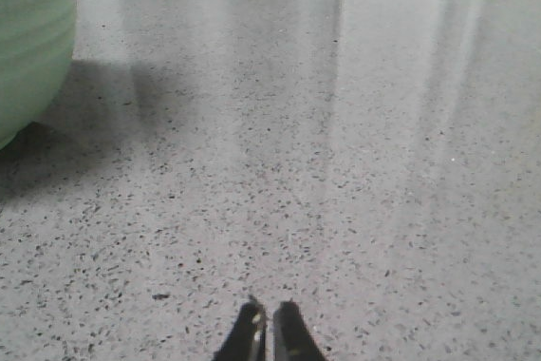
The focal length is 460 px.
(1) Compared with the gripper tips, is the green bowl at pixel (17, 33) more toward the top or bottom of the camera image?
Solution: top
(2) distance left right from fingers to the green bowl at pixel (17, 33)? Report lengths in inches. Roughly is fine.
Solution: 4 in to the left
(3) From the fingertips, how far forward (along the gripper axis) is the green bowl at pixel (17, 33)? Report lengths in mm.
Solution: ~117 mm
